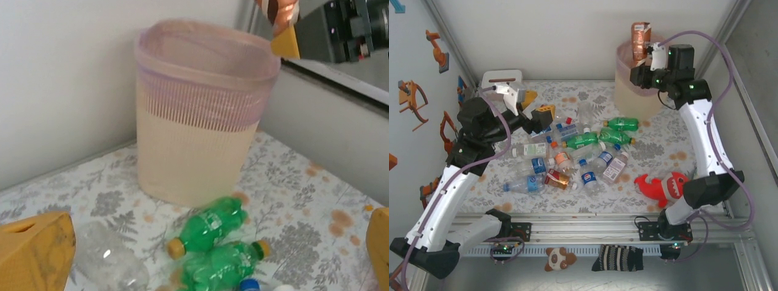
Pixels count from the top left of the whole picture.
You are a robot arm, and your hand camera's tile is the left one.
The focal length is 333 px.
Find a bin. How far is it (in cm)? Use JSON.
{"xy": [201, 112], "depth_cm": 50.8}
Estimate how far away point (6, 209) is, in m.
0.572
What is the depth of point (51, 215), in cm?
8.7
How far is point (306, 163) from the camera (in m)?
0.847
